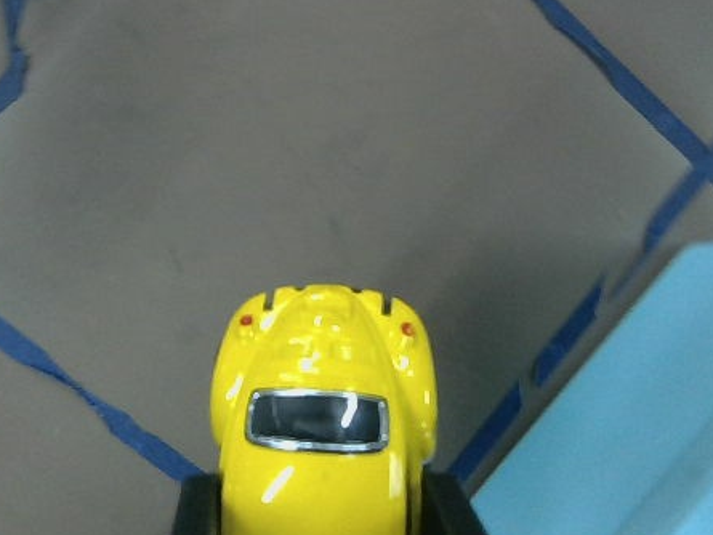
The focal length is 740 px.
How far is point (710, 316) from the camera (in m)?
0.267
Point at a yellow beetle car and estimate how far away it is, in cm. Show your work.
Position in the image: (322, 386)
Edge pixels: (220, 459), (425, 459)
Span in pixels = 425 - 220 = 205 px
Physical span ≈ 4.3 cm
Distance from the camera = focal length * physical span / span in pixels = 740 * 4.3 / 205 = 15.5 cm
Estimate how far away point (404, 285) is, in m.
0.303
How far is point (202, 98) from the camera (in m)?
0.288
